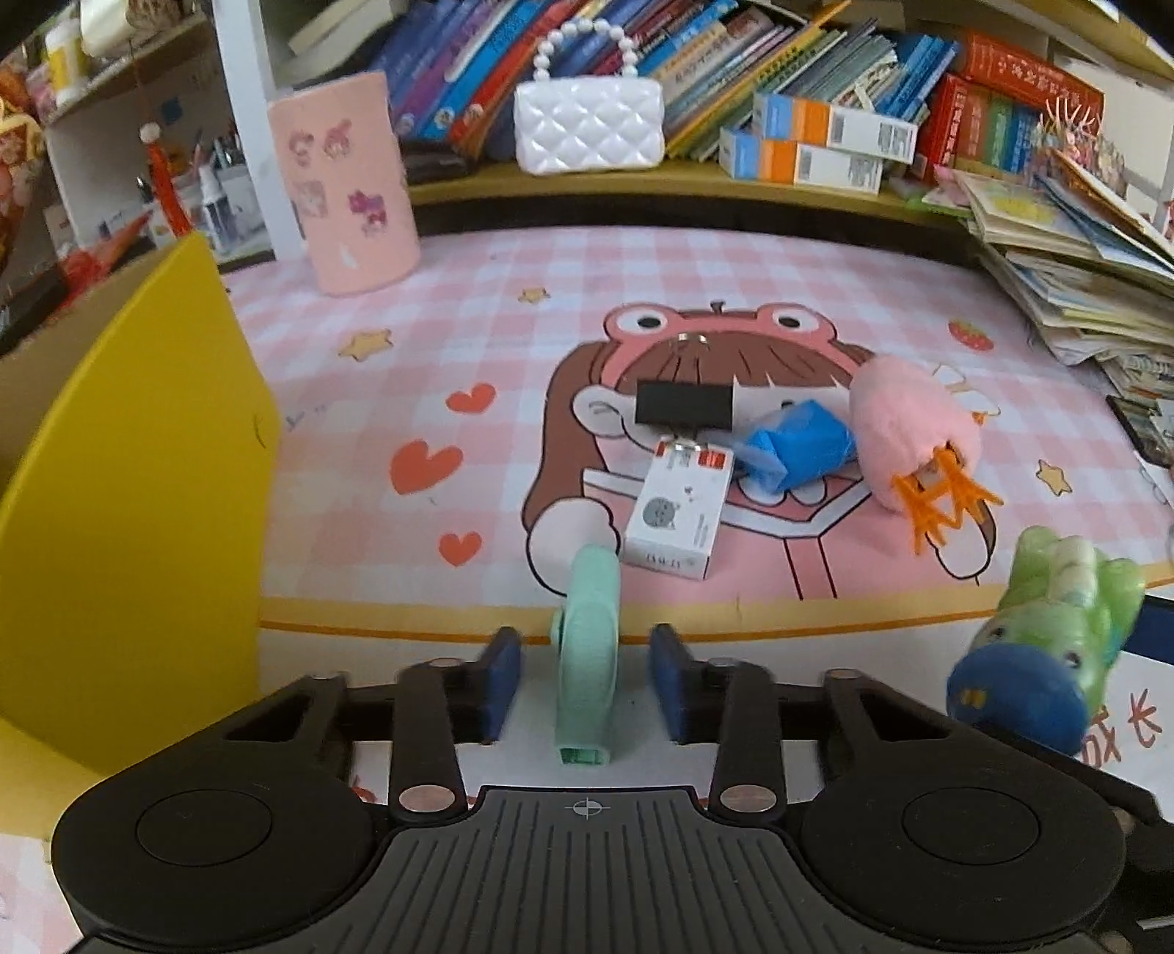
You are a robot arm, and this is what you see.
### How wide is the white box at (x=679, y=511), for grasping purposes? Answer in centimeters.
That'd be about 3.0 centimeters.

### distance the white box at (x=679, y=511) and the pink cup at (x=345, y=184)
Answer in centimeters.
roughly 30.4 centimeters

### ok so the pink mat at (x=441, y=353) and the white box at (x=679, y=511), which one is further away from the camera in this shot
The pink mat, it's more distant.

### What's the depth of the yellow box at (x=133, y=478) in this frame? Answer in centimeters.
About 11.2 centimeters from the camera.

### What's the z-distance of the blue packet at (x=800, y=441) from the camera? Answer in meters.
Estimated at 0.196 meters.

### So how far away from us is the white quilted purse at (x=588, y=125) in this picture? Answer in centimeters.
Close to 36.3 centimeters.

